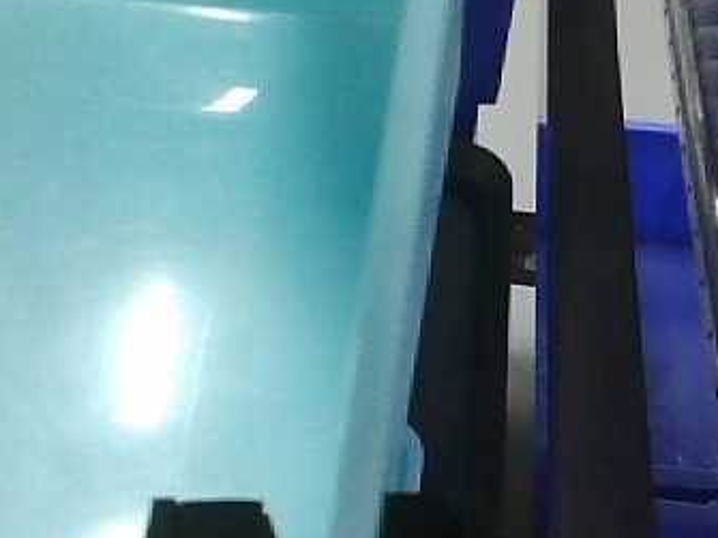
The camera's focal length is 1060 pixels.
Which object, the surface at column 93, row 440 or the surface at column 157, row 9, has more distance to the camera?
The surface at column 157, row 9.
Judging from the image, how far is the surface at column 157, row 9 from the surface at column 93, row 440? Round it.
10 centimeters.
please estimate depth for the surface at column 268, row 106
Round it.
24 centimeters.
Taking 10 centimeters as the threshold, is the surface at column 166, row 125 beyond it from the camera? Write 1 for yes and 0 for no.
1
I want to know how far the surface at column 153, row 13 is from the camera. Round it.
24 centimeters.
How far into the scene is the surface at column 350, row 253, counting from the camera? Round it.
23 centimeters.
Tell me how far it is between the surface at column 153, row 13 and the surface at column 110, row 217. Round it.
5 centimeters.
